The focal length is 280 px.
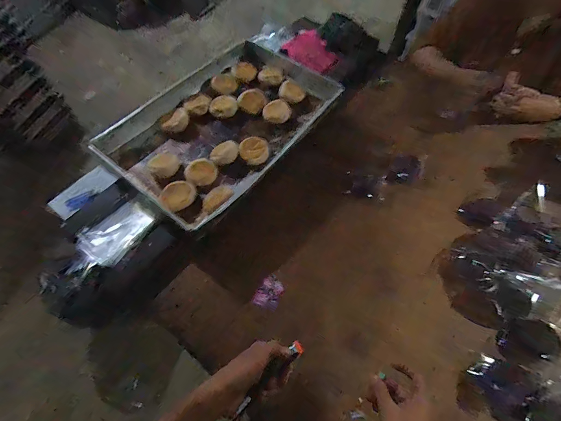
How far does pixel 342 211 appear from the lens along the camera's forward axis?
808 mm

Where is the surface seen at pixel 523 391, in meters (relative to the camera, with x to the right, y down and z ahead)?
(0.469, 0.350, 0.548)

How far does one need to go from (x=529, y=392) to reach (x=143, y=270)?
0.830m

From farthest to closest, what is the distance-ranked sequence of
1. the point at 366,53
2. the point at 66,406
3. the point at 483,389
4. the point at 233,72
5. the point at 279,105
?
1. the point at 366,53
2. the point at 233,72
3. the point at 279,105
4. the point at 483,389
5. the point at 66,406

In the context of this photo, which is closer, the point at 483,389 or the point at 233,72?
the point at 483,389

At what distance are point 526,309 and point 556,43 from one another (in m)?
0.886

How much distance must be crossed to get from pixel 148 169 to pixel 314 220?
1.545ft

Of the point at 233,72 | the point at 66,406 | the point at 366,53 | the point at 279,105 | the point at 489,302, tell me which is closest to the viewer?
the point at 66,406

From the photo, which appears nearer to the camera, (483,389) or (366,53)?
(483,389)

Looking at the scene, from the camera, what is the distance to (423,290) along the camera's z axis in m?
0.688

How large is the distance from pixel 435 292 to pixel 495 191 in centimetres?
35.7

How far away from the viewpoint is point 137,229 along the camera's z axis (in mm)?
679

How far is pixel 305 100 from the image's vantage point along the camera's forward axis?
2.941 ft

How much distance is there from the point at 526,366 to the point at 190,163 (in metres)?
0.875

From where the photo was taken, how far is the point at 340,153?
81.7cm

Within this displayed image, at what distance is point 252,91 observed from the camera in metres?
0.911

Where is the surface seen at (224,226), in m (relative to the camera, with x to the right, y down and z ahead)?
(-0.140, 0.040, 0.701)

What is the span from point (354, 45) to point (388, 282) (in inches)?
34.26

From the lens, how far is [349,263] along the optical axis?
0.740 m

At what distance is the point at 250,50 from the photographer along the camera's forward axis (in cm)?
103.1

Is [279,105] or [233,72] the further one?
[233,72]

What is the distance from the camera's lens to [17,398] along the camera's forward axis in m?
0.498

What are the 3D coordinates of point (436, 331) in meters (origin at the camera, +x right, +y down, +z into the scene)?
(0.353, 0.274, 0.643)
